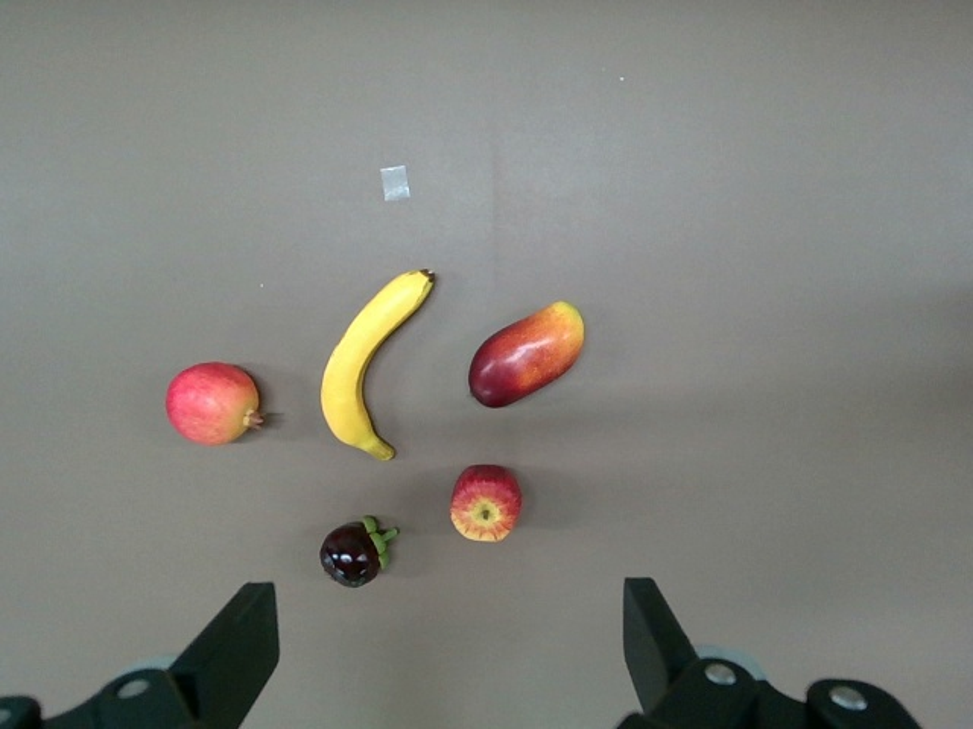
Q1. Planning a pinch grasp on the small round red apple at (488, 500): how wide is it? Report lengths in inches. Format: JSON
A1. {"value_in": 2.5}

Q2. Could you work out the distance between the small round red apple at (488, 500) and the banana at (403, 295)? Report lengths in inches. Format: JSON
A2. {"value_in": 7.9}

